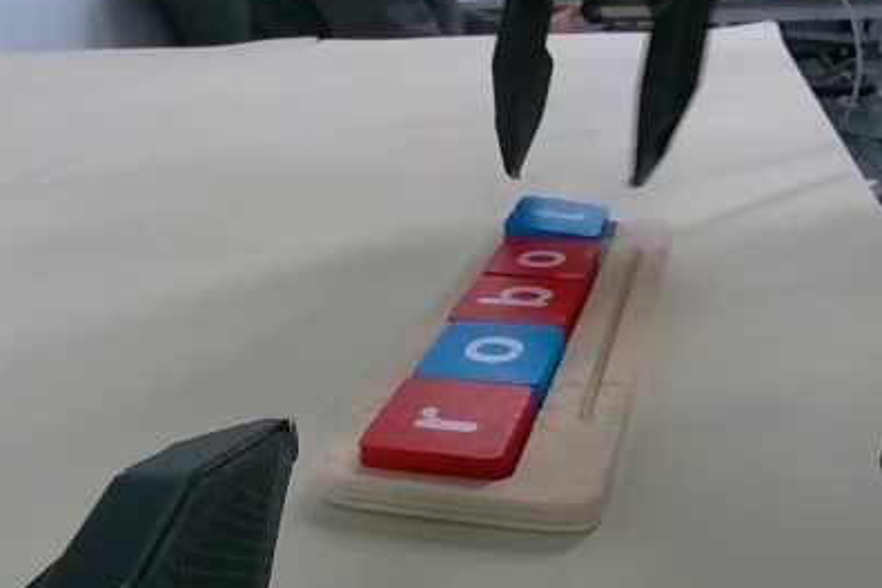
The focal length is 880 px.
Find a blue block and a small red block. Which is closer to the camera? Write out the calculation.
Blue block: at (473, 350), depth ≈ 21.1 cm
Small red block: at (437, 428), depth ≈ 18.2 cm
Comparison: 18.2 < 21.1
Closer: small red block
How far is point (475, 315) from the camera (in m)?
0.229
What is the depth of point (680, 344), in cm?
23.8
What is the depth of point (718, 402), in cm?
21.0
